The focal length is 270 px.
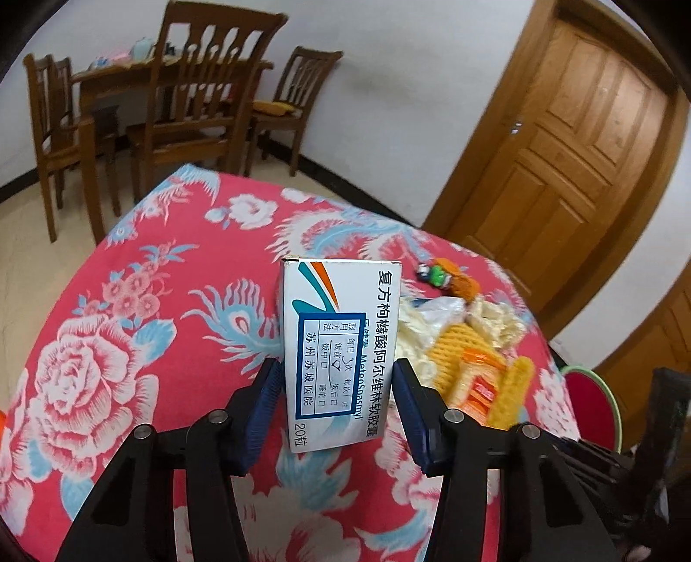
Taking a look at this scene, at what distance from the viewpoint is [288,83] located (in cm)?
143.9

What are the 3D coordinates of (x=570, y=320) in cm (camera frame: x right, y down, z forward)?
(118.0, 18.8, 103.0)

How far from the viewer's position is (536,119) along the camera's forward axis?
3.286 ft

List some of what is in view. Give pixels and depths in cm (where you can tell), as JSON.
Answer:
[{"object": "door", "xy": [562, 172]}, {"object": "box", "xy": [338, 346], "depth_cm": 10.6}]

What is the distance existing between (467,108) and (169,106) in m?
2.007

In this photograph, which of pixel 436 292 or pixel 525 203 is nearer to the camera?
pixel 436 292

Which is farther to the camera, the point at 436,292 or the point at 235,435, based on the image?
the point at 436,292

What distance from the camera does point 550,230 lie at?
1167mm

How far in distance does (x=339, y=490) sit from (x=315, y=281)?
0.123 m

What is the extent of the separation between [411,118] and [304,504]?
155.7cm

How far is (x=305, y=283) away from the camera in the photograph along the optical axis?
0.326 feet

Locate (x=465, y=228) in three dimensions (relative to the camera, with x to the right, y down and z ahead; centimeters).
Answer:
(74.0, -32.8, 152.5)

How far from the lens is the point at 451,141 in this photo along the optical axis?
115.9 cm

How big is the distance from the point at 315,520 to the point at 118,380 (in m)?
0.146

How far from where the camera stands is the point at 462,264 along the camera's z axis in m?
0.379

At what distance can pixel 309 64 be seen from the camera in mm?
1318

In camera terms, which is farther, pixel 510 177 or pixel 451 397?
pixel 510 177

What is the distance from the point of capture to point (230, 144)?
2.861 feet
